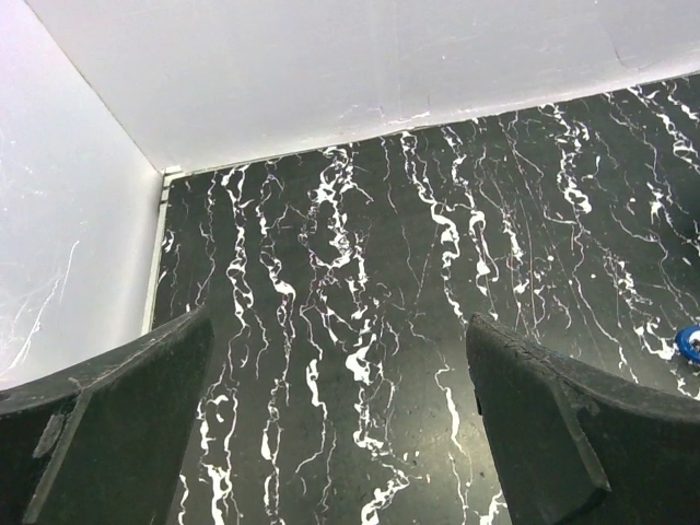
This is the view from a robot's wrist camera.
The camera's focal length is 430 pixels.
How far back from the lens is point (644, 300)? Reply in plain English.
It's roughly 46.3 cm from the lens.

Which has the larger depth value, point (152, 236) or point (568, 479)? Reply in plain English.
Point (152, 236) is deeper.

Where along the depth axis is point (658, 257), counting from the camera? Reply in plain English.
48.5 cm.

